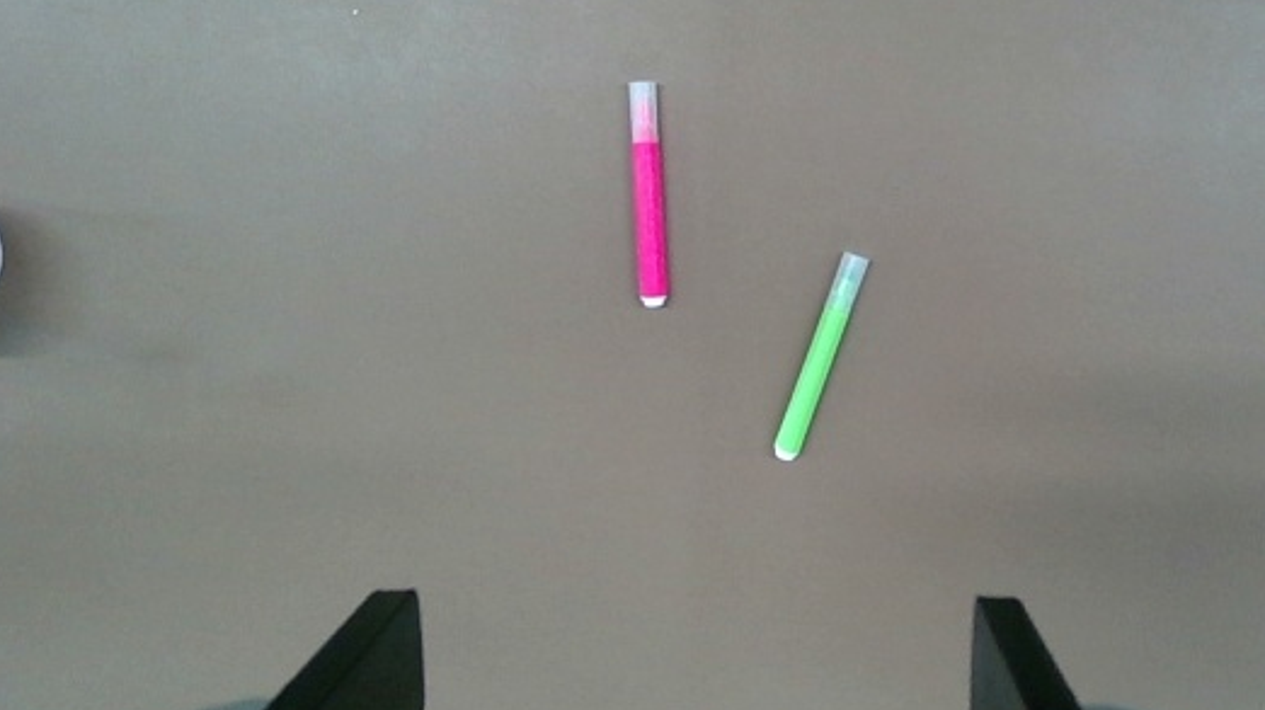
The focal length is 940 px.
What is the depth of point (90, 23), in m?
0.555
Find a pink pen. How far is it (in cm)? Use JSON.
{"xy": [643, 93], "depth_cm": 55.0}
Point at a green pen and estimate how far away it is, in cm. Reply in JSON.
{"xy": [851, 265], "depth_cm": 55.8}
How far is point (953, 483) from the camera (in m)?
0.581
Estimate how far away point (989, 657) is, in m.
0.136
